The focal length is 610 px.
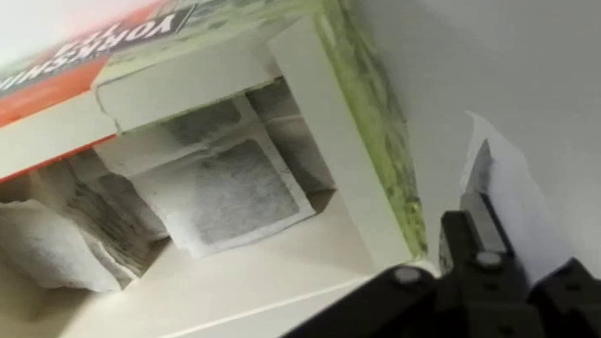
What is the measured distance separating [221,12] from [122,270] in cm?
17.9

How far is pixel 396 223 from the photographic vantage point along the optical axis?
0.856ft

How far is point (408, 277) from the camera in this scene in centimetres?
12.1

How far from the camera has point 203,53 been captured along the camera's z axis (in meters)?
0.22

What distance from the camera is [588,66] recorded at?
0.36 meters

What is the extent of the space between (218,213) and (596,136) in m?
0.25

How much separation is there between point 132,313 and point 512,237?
0.847 ft

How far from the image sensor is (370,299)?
114mm

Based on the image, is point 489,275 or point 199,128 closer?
point 489,275

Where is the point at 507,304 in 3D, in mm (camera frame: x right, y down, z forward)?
(36, 24, 103)

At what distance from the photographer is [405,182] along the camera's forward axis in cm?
28.1

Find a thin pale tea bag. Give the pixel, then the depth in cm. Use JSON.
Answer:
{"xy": [519, 195], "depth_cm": 15.2}

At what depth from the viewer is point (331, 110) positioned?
0.759 ft

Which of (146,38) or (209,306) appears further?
(209,306)

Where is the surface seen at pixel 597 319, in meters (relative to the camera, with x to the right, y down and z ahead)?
(0.049, 0.025, 0.097)

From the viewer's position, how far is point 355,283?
11.11 inches

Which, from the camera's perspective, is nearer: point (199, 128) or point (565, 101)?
point (199, 128)

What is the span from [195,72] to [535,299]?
0.15m
